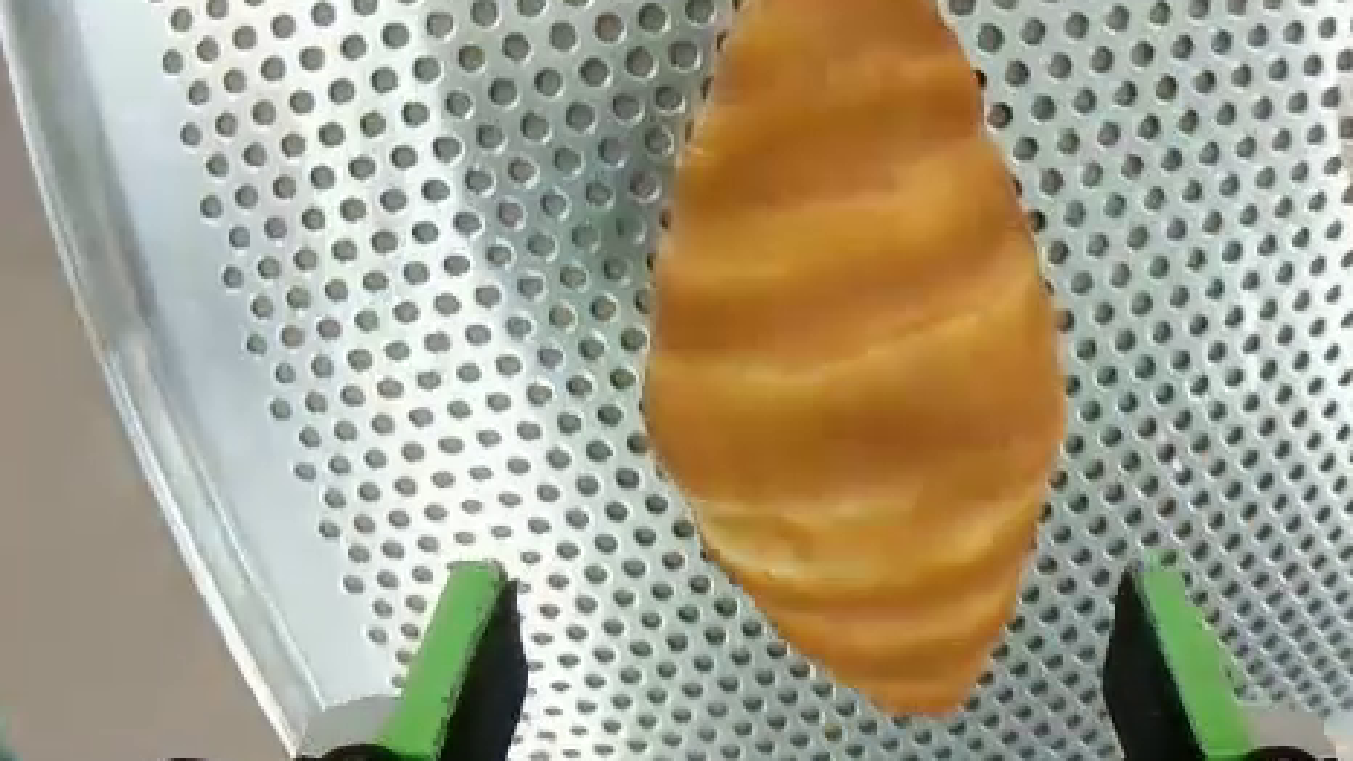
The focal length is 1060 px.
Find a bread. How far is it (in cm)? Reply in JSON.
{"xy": [855, 387], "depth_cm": 15.1}
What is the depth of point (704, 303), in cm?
15.9
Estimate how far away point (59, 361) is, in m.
0.18
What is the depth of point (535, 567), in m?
0.21
